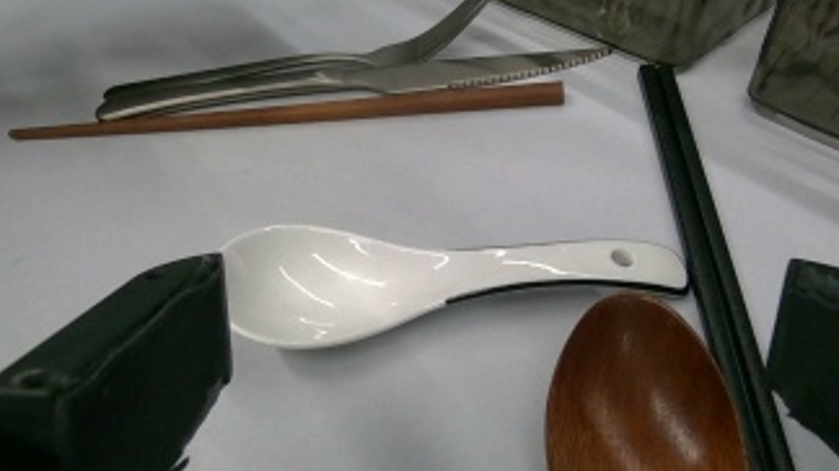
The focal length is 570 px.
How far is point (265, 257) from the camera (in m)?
0.16
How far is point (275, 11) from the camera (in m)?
0.31
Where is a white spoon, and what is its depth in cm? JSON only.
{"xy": [327, 285], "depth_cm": 16.1}
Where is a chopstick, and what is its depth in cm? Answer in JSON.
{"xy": [713, 291], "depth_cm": 15.2}
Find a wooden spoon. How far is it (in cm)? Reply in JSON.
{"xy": [648, 467], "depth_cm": 12.2}
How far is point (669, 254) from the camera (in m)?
0.16
